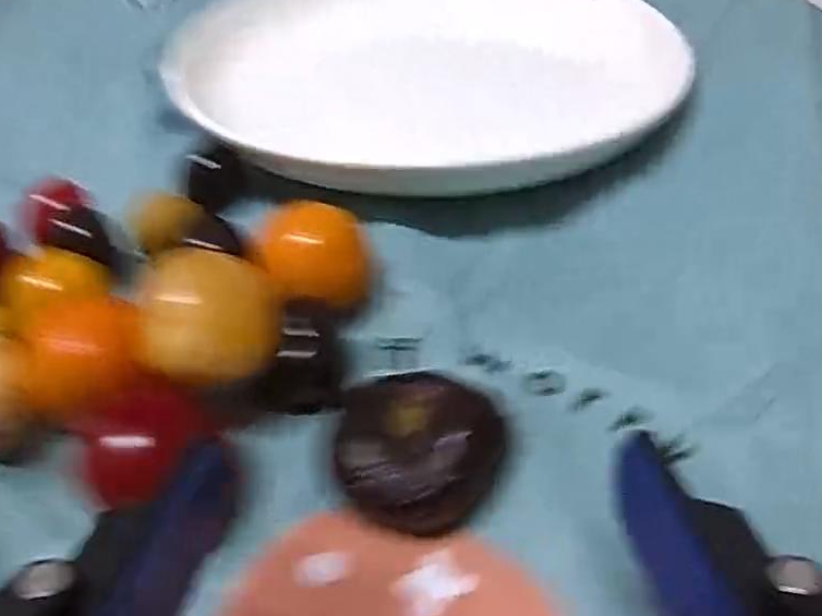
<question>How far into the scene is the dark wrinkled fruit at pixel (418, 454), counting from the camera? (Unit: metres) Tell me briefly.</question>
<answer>In camera coordinates, the dark wrinkled fruit at pixel (418, 454) has a depth of 0.157m.</answer>
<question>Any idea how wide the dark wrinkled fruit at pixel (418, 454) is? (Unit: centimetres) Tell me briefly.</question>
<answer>The dark wrinkled fruit at pixel (418, 454) is approximately 4.3cm in width.</answer>
